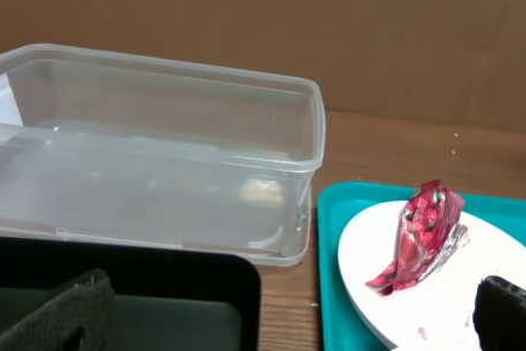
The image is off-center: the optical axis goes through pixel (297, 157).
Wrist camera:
how far away is the shiny red wrapper from the gripper's fingertips in x, y and z? use cm and camera axes x right, y up, z backward, measuring from the fingertips. -> (11.2, -3.9, -23.6)
